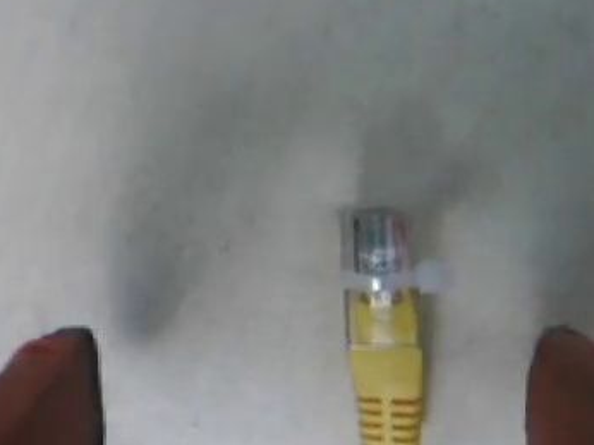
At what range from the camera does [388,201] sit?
13.5 centimetres

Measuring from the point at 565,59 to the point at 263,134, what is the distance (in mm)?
49

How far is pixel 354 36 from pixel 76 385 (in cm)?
6.7

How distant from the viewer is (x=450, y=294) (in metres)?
0.136

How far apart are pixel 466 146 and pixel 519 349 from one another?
0.033 m

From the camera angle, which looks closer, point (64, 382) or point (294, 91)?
point (64, 382)

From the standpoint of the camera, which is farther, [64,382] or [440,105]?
[440,105]

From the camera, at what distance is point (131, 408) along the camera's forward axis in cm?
14.1

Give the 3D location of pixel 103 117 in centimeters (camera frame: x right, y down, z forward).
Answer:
(-3.1, -1.7, 13.7)

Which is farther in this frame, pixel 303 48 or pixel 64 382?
pixel 303 48

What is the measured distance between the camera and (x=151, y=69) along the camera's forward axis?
5.32 inches

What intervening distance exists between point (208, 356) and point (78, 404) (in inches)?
1.32

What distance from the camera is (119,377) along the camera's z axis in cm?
14.1

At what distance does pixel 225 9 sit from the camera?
0.133 meters

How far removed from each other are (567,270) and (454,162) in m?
0.025

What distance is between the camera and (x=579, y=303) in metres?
0.135

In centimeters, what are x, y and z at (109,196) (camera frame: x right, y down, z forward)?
(-3.1, -0.4, 13.8)

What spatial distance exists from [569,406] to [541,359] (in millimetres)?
10

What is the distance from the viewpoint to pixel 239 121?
0.135m

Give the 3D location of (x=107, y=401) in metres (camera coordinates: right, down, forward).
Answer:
(-0.031, 0.029, 0.141)

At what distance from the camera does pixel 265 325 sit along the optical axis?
138mm
